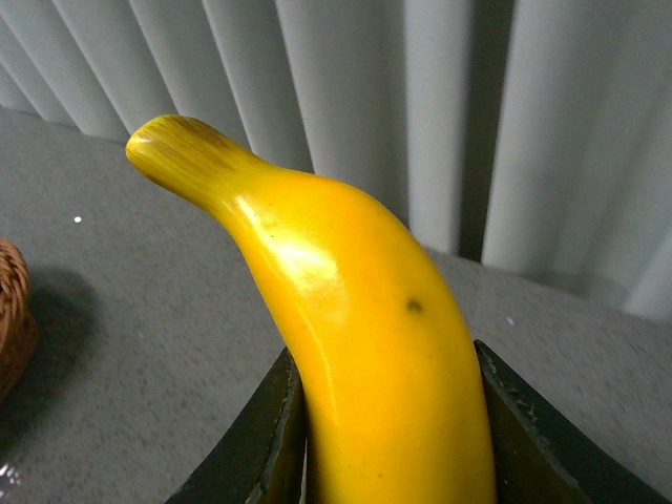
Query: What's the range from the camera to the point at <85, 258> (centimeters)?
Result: 45.4 centimeters.
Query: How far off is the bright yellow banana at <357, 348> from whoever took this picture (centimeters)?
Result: 7.4 centimeters.
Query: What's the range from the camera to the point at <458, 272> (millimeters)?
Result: 367 millimeters.
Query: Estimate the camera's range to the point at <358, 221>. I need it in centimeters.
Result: 8.6 centimeters.
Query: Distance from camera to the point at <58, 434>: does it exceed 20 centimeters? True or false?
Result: True.
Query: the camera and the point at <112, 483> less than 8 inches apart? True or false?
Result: False.
